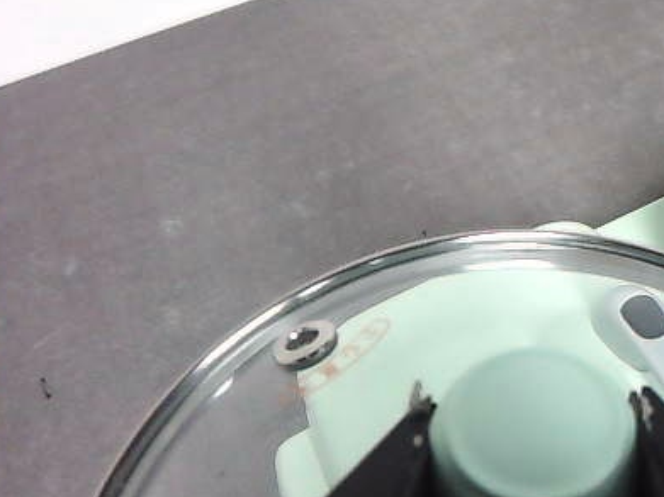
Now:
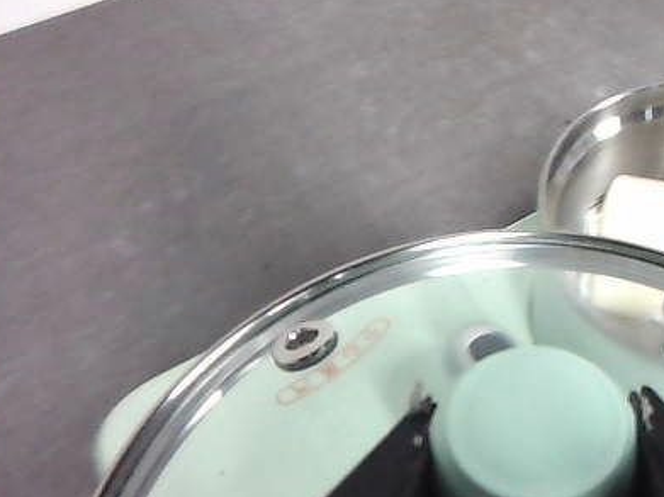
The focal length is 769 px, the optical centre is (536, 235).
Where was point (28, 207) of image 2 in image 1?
[218, 173]
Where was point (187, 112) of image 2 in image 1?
[353, 93]
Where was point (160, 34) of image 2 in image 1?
[330, 22]
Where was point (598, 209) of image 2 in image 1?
out of view
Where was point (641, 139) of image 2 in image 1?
out of view
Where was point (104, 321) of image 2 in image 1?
[283, 275]
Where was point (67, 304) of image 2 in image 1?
[251, 259]
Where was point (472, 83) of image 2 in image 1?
[613, 70]
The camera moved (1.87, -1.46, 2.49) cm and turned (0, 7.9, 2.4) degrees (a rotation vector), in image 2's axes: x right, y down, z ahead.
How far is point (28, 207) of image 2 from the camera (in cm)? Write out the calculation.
Match in image 1: (218, 173)
Lens distortion: small
Without the rotation = (218, 173) rotated by (0, -7.9, -2.4) degrees = (83, 185)
Parallax in x = 83 - 28 = 55 px
Pixels from centre = 83 - 536 = -453 px
Depth = (focal length · move right - pixels from centre · move ahead) / parallax = (769 · 1.87 - (-453) · 2.49) / 55 = (1438.03 - (-1127.97)) / 55 = 2566 / 55 = 46.7 cm
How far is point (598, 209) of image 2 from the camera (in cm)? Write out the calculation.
Match in image 1: out of view, so can't triangulate
Estimated depth ≈ 36.6 cm
